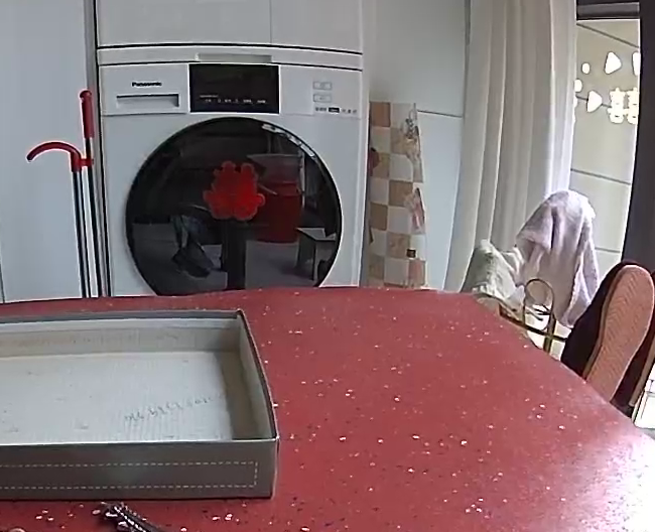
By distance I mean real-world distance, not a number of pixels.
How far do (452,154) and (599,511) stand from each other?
1.445 m

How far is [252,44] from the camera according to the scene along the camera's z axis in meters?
1.332

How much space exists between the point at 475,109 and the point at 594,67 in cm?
35.4

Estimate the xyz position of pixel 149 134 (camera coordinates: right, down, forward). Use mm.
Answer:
(-371, -303, 1322)

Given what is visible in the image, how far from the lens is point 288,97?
138.1 cm

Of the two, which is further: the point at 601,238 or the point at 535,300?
the point at 601,238

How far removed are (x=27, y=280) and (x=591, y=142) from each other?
1.431 meters

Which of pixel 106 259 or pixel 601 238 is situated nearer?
pixel 106 259

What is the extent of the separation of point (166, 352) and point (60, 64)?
1.037 metres

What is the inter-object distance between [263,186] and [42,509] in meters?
1.177

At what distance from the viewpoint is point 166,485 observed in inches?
11.88

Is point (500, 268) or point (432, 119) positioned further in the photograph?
point (432, 119)

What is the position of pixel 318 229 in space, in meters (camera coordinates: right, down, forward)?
(-0.018, -0.087, 1.479)

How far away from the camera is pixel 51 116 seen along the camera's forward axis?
128.6 centimetres

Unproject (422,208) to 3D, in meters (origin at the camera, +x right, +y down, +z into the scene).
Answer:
(0.249, -0.157, 1.606)

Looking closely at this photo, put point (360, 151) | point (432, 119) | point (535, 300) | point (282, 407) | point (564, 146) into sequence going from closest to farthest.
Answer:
point (282, 407), point (535, 300), point (564, 146), point (360, 151), point (432, 119)

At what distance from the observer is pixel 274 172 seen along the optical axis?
141.7 centimetres

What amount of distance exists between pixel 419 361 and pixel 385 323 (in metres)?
0.086

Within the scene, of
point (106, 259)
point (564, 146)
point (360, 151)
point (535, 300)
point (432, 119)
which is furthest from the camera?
point (432, 119)

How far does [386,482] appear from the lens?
0.347m

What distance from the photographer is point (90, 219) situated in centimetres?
115.0

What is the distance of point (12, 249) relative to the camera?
1.333 m

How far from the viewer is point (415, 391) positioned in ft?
1.545
